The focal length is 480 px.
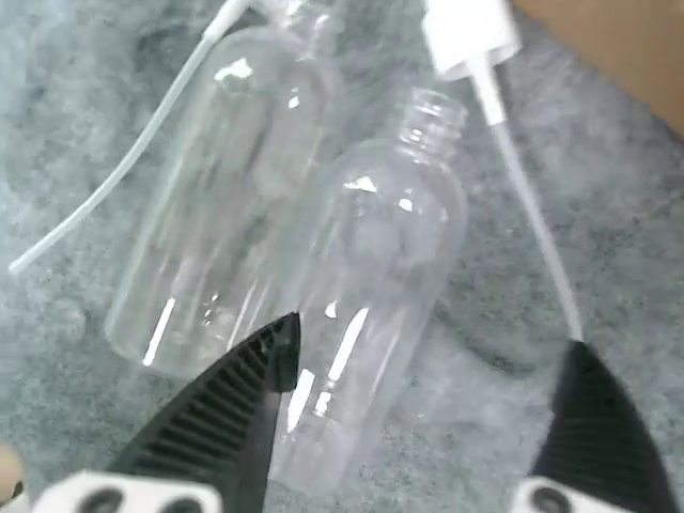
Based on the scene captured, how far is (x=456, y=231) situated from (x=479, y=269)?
0.56 inches

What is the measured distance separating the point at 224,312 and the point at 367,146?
2.91 inches

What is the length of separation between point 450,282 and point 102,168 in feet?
0.410

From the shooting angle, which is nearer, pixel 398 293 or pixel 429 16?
pixel 429 16

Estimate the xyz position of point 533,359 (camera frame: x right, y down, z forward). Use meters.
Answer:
(0.058, 0.033, 0.155)

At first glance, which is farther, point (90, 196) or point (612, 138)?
point (90, 196)

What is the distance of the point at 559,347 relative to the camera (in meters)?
0.153

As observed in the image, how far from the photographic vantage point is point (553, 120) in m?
0.146

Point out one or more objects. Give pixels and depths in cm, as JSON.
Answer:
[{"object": "open-necked bottle", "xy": [369, 268], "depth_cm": 15.9}]

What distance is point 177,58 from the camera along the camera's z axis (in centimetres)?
15.9

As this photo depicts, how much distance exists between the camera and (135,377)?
0.174 m

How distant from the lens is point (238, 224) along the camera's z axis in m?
0.162

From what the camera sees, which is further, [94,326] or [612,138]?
[94,326]

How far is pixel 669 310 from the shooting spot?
147 mm

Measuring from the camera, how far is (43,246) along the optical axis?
0.174 m

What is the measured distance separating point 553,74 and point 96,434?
7.81 inches

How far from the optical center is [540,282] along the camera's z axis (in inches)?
5.97

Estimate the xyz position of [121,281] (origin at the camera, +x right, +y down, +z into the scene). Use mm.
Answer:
(-81, 9, 171)
